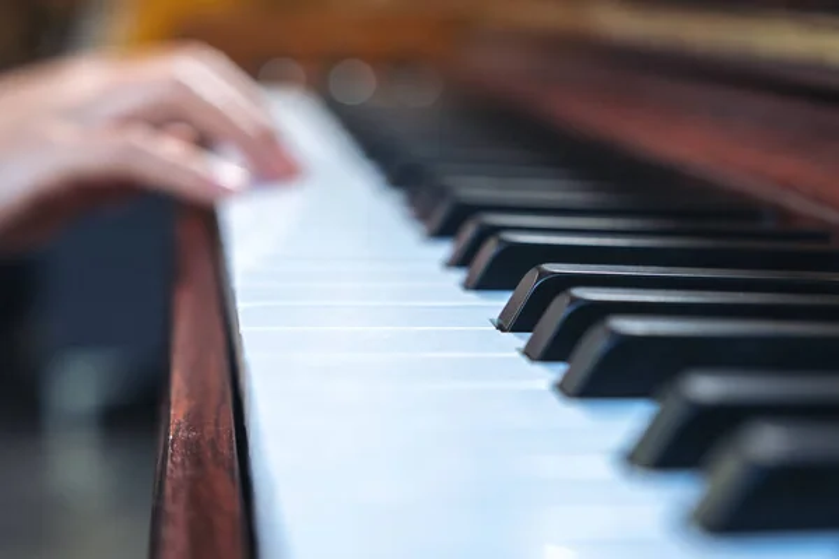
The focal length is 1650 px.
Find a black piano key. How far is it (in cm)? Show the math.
Location: (617, 225)
Edges: (457, 234), (827, 231)
Apparent size = √((827 − 457)² + (234 − 231)²) = 370 px
Physical size ≈ 8.8 cm
Distance = focal length × physical size ÷ apparent size = 1650 × 8.8 ÷ 370 = 39.2 cm
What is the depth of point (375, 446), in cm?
28.7
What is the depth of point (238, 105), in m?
0.526
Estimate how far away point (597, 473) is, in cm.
28.0
